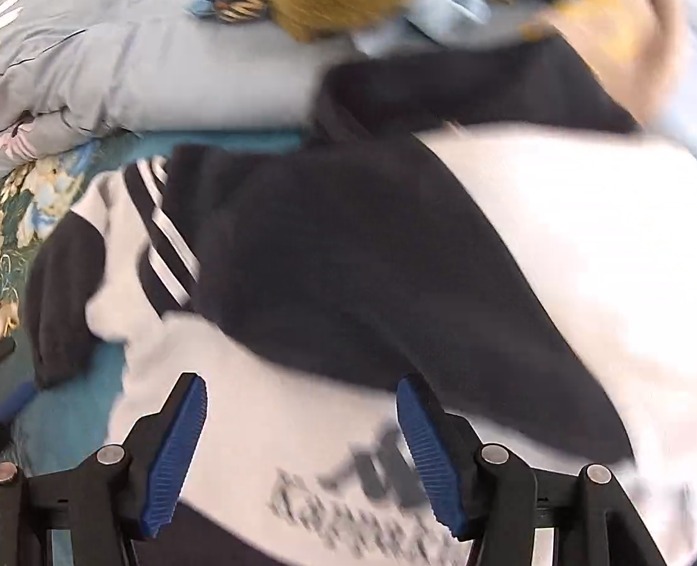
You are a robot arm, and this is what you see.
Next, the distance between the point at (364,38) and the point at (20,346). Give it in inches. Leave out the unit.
17.5
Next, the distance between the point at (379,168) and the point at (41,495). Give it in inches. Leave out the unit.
6.9
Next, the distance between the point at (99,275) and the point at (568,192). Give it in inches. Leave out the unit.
12.1
